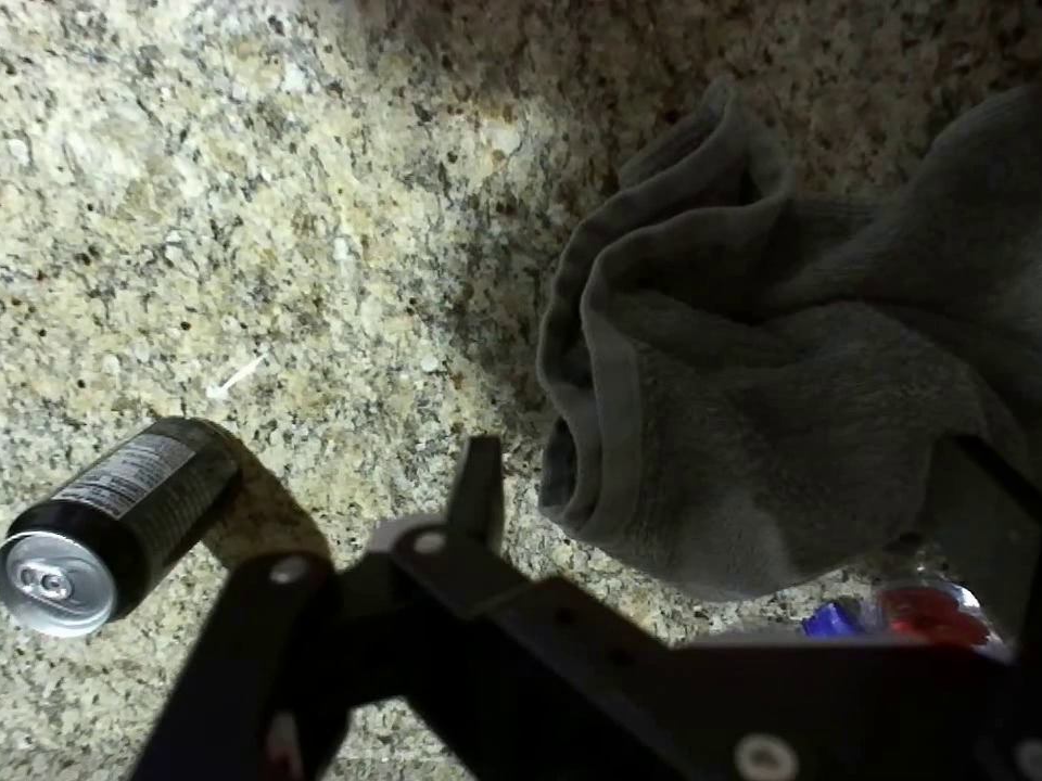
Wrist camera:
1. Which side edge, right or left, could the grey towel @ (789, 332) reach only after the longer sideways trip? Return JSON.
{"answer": "left"}
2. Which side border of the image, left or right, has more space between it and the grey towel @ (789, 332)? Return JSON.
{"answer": "left"}
